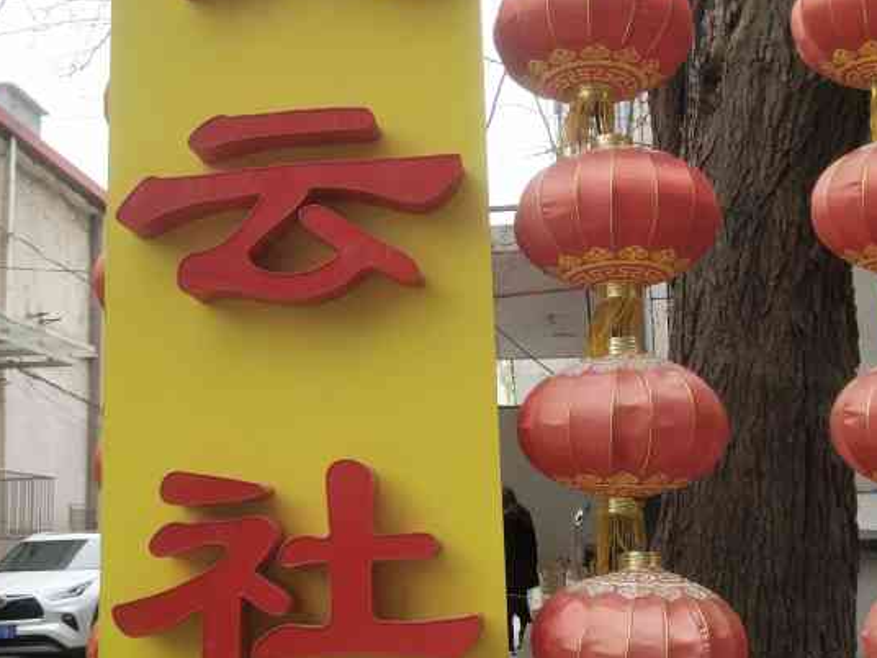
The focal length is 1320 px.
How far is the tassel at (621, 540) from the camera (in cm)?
297.0
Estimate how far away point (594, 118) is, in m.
3.540
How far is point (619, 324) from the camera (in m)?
3.450
